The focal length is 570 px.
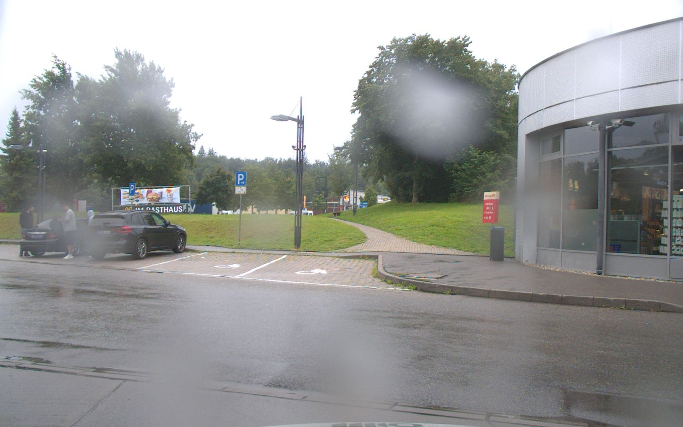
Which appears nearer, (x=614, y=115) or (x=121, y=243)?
(x=614, y=115)

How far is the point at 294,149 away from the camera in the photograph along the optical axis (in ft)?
76.4

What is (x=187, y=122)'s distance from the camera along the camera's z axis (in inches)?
2134

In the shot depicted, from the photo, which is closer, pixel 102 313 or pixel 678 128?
pixel 102 313

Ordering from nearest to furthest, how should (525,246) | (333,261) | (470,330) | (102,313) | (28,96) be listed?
(470,330) → (102,313) → (525,246) → (333,261) → (28,96)

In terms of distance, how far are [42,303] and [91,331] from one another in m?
2.84

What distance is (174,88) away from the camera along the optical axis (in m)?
55.1

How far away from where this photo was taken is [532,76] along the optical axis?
655 inches

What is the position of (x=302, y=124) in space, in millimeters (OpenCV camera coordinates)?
(-1814, -3295, 23140)

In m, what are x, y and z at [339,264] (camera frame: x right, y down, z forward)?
(-0.22, 1.57, 17.36)

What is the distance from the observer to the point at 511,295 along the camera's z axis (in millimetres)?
10486

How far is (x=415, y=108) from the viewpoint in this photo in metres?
45.8

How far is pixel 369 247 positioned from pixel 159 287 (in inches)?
446

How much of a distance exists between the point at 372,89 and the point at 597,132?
100ft

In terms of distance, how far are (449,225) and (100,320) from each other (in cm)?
2220

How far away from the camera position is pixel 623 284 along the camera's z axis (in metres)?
11.4

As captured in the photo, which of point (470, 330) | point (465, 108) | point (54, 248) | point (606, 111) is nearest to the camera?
point (470, 330)

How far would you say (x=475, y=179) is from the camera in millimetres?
40554

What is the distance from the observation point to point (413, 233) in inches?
1075

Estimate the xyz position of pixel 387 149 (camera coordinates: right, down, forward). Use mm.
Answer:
(3541, -4995, 49954)

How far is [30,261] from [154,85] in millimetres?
34256

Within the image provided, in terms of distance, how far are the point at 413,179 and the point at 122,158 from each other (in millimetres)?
28579

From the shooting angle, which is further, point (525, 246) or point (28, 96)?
point (28, 96)
